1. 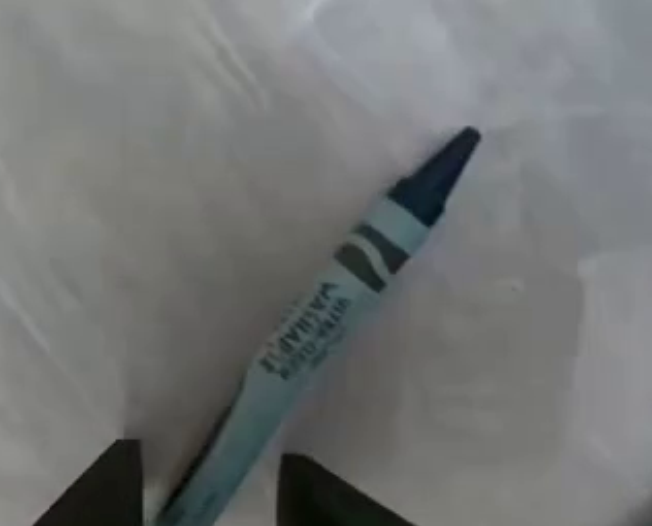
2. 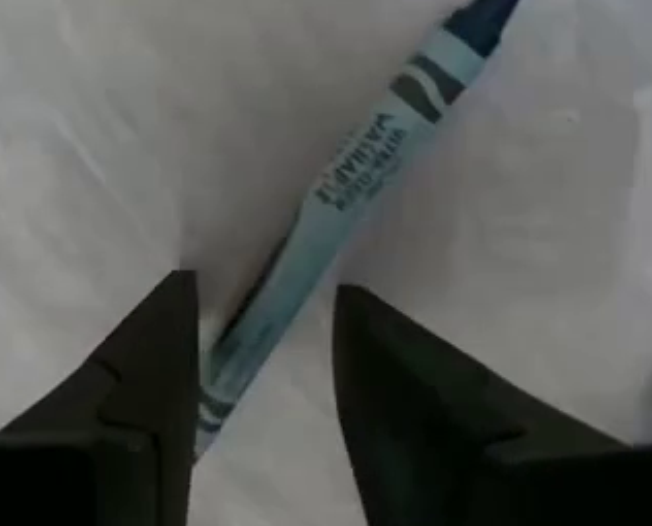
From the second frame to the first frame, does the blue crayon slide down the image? Yes.
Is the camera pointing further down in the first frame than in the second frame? No.
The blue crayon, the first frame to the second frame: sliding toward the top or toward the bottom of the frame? Toward the top.
